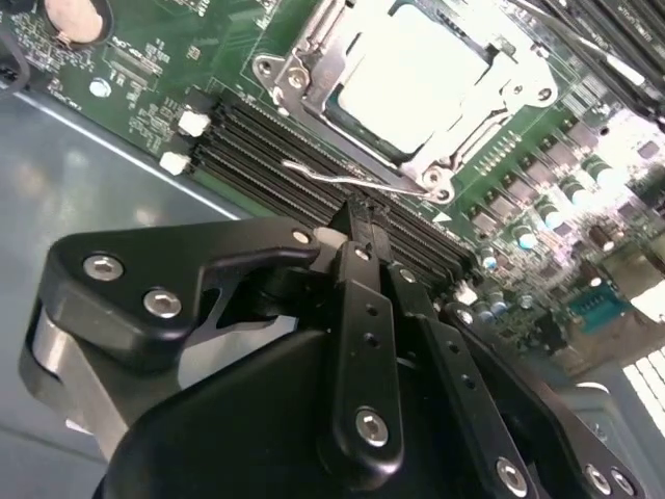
Input: Tell which is farther away: the surface at x=643, y=166 or the surface at x=603, y=252. Reply in plain English.
Output: Of the surface at x=643, y=166 and the surface at x=603, y=252, the one sitting further away is the surface at x=603, y=252.
Input: Which is the closer of the two, the surface at x=223, y=290 or the surface at x=403, y=59? Reply in plain English.
Output: In this photo, of the surface at x=223, y=290 and the surface at x=403, y=59, the one closer to the camera is the surface at x=223, y=290.
Input: I want to know how far the surface at x=90, y=358 is from the camera. Reply in plain English.
Output: The range from the camera to the surface at x=90, y=358 is 66 millimeters.
Input: Tell me the distance from the camera to the surface at x=140, y=112. Reply in plain English.
Output: The surface at x=140, y=112 lies at roughly 173 millimeters from the camera.
Input: Distance of the surface at x=477, y=460 from camera < 110 millimeters? (Y/N)
Output: Y.
Input: Can you estimate how far the surface at x=140, y=112 is from the surface at x=223, y=290? Reply in plain English.
Output: The segment joining the surface at x=223, y=290 and the surface at x=140, y=112 has a length of 119 millimeters.
Input: Tell me the distance between the surface at x=477, y=460 and the surface at x=643, y=166. Reply in plain English.
Output: The distance separating the surface at x=477, y=460 and the surface at x=643, y=166 is roughly 170 millimeters.
